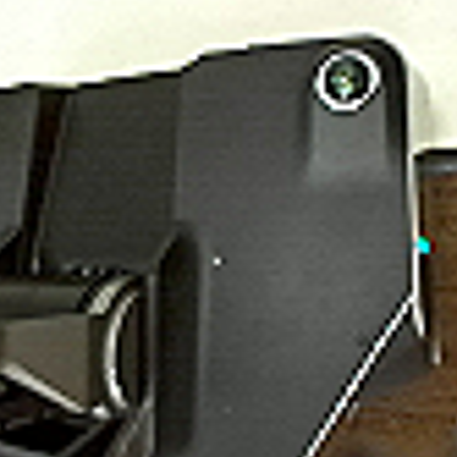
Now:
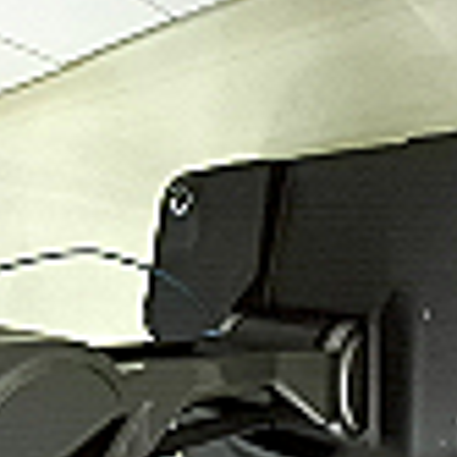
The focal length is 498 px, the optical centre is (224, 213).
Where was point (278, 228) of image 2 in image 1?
[50, 168]
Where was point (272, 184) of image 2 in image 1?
[43, 112]
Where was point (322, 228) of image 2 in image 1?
[103, 167]
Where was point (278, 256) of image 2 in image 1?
[50, 202]
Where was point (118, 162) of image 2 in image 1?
out of view
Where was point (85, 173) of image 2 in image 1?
out of view
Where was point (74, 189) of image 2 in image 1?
out of view
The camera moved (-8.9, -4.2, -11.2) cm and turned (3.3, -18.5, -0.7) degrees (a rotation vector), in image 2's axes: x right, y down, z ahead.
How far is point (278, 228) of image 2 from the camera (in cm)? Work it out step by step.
Match in image 1: (50, 168)
Lens distortion: small
Corrected for the turn = (50, 168) rotated by (-3.3, 18.5, 0.7) degrees = (218, 198)
Parallax in x = 218 - 278 = -60 px
Pixels from centre = 218 - 224 = -6 px
Depth = (focal length * move right - pixels from centre * move ahead) / parallax = (498 * (-8.9) - (-6) * (-11.2)) / (-60) = (-4432.2 - 67.2) / (-60) = -4499.4 / (-60) = 75.0 cm
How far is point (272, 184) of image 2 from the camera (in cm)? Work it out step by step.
Match in image 1: (43, 112)
Lens distortion: small
Corrected for the turn = (43, 112) rotated by (-3.3, 18.5, 0.7) degrees = (213, 146)
Parallax in x = 213 - 272 = -59 px
Pixels from centre = 213 - 224 = -11 px
Depth = (focal length * move right - pixels from centre * move ahead) / parallax = (498 * (-8.9) - (-11) * (-11.2)) / (-59) = (-4432.2 - 123.2) / (-59) = -4555.4 / (-59) = 77.2 cm
